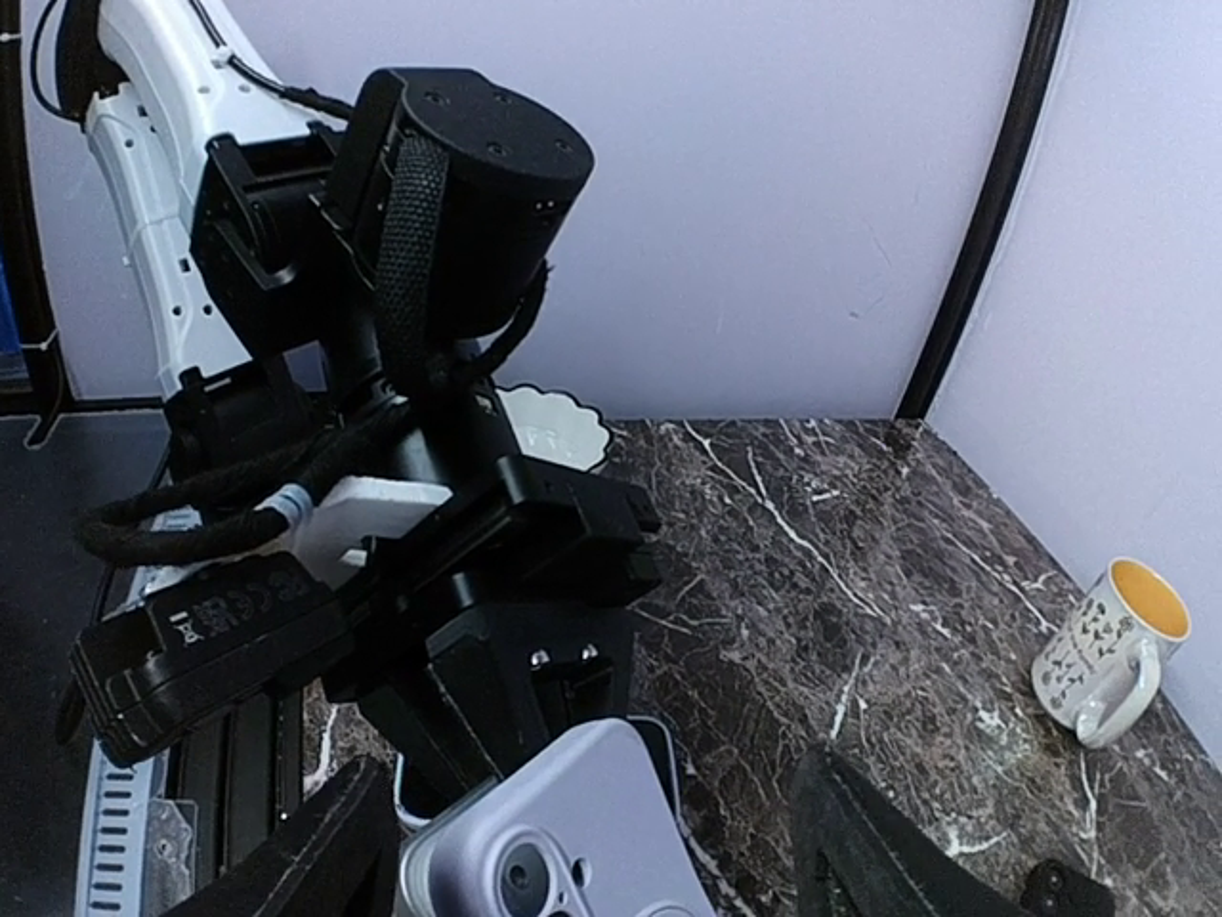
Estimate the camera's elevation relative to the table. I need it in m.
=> 0.336
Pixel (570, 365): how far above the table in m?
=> 0.029
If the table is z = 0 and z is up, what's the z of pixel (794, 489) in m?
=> 0.000
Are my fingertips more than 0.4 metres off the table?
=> Nope.
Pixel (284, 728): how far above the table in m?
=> 0.000
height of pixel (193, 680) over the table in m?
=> 0.245
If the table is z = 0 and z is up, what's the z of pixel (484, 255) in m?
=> 0.281
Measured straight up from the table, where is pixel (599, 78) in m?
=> 0.310
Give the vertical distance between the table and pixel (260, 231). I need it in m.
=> 0.268
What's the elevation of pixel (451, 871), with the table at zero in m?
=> 0.216
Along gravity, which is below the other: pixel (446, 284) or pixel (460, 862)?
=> pixel (460, 862)
